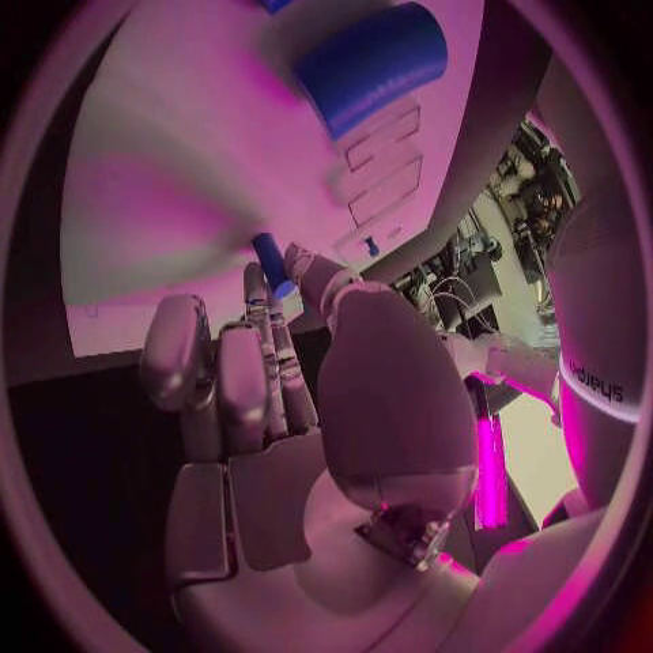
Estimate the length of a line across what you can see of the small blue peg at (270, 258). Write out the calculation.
Physical span ≈ 4.6 cm
Opposite edges: (260, 233), (285, 296)
Span in the image = √((285 - 260)² + (296 - 233)²) = 68 px
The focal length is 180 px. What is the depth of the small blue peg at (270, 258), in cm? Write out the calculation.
Distance from the camera = focal length · physical span / span in the image = 180 · 4.6 / 68 = 12.2 cm
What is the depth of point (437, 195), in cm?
20.8
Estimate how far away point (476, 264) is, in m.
1.162
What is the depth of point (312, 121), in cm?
7.6
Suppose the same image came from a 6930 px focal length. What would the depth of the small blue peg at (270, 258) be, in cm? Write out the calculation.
Distance from the camera = focal length · physical span / span in the image = 6930 · 4.6 / 68 = 468.8 cm
